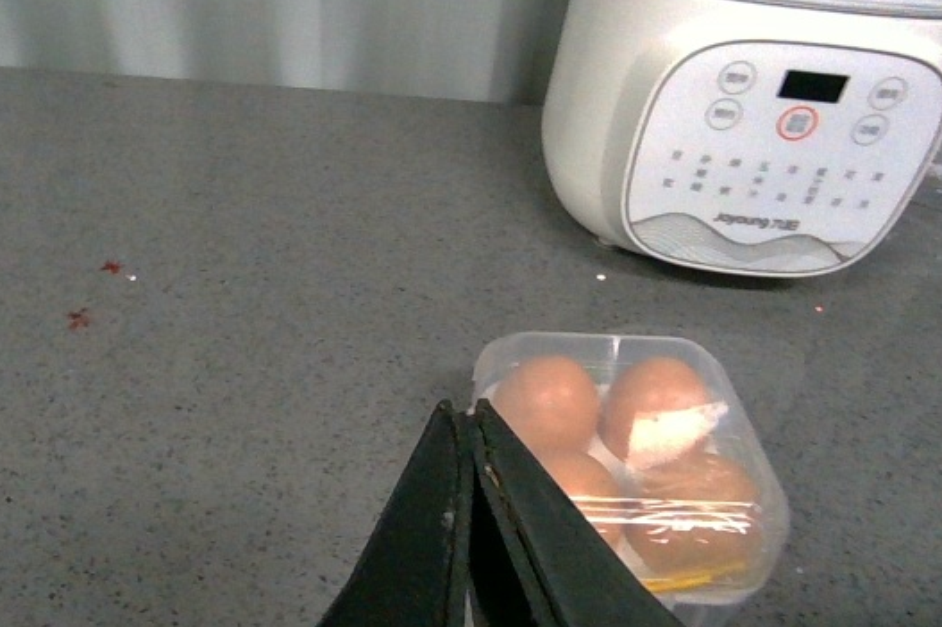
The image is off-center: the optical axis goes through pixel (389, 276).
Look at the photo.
1. Write the position of the smooth orange-brown egg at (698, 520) relative to the camera as x, y, z, in m, using the axes x right, y down, z forward.
0.098, 0.077, 0.225
2. Give the white blender's coordinates in the camera frame, in m, with axes x right, y down, z forward.
0.180, -0.085, 0.354
